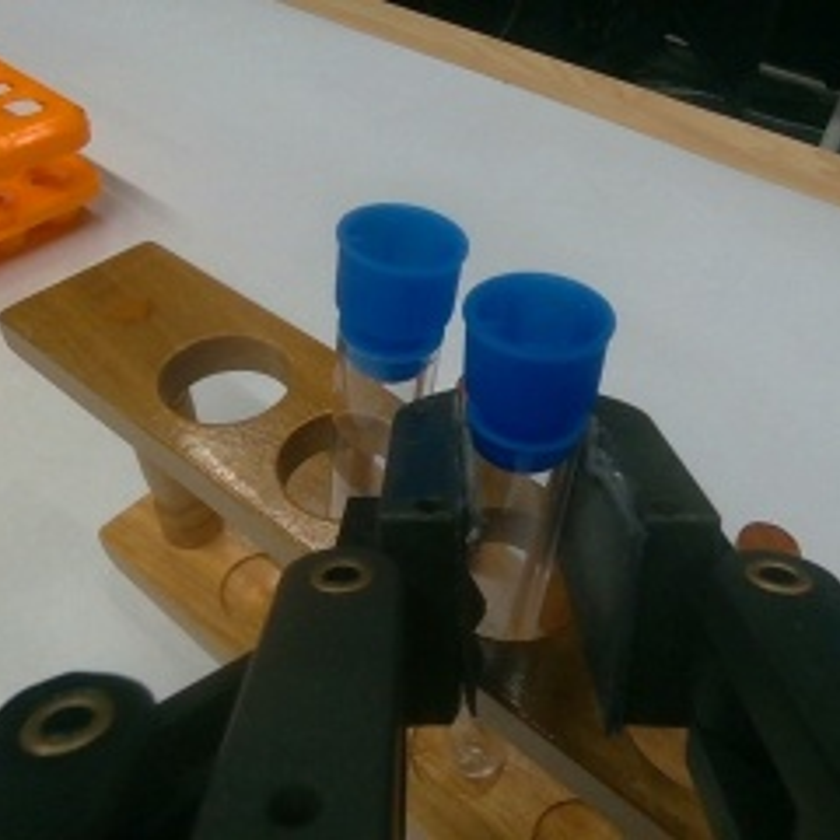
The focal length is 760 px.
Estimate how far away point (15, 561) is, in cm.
20.2
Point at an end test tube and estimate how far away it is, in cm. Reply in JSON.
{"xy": [400, 246], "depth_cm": 8.0}
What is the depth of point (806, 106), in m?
1.887
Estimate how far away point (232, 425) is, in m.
0.123
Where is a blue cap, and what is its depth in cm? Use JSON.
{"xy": [540, 323], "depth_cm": 7.3}
